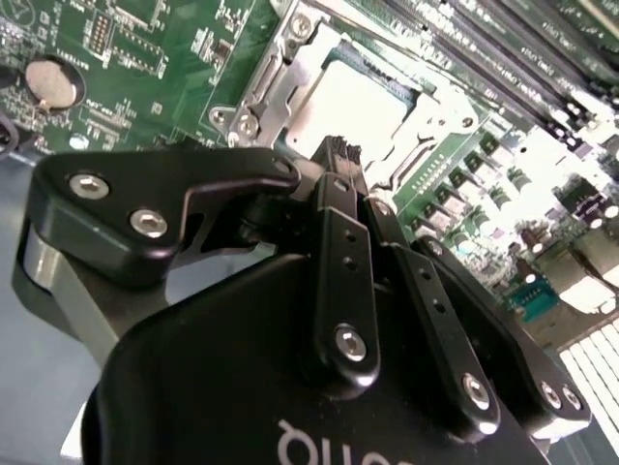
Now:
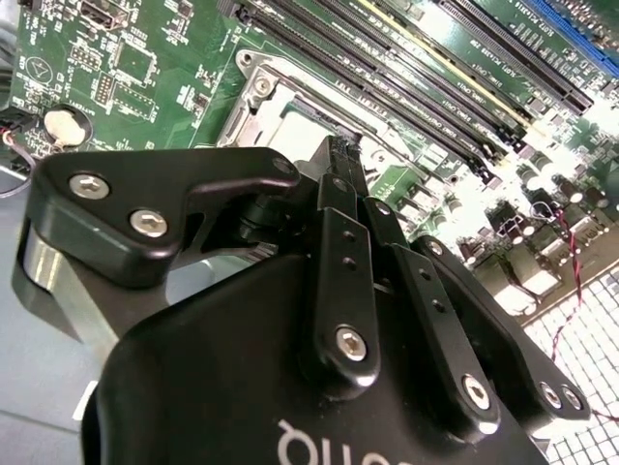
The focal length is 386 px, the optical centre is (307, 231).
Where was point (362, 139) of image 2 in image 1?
[419, 97]
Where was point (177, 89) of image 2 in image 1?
[192, 34]
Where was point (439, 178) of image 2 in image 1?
[507, 148]
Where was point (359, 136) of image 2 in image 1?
[415, 93]
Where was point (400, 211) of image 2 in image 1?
[458, 189]
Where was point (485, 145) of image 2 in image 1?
[569, 105]
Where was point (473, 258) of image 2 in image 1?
[539, 245]
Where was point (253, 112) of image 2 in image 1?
[288, 62]
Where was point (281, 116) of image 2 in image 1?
[323, 67]
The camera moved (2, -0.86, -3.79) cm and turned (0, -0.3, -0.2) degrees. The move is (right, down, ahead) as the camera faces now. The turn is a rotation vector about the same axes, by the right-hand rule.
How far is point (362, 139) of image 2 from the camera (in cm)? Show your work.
Match in image 1: (419, 97)
Lens distortion: small
With the camera's turn undone = (419, 97) rotated by (0, 0.3, 0.2) degrees = (422, 97)
Shift in x = 422 - 362 = 60 px
Pixels from centre = 422 - 307 = 115 px
Depth = (focal length × move right - pixels from centre × move ahead) / shift = (386 × 2 - 115 × (-3.79)) / 60 = (772 - (-435.85)) / 60 = 1207.85 / 60 = 20.1 cm
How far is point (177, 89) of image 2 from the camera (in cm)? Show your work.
Match in image 1: (192, 34)
Lens distortion: small
With the camera's turn undone = (192, 34) rotated by (0, 0.3, 0.2) degrees = (195, 34)
Shift in y = 34 - 89 = -55 px
Pixels from centre = 34 - 231 = -197 px
Depth = (focal length × move down - pixels from centre × move ahead) / shift = (386 × (-0.86) - (-197) × (-3.79)) / (-55) = (-331.96 - 746.63) / (-55) = -1078.59 / (-55) = 19.6 cm
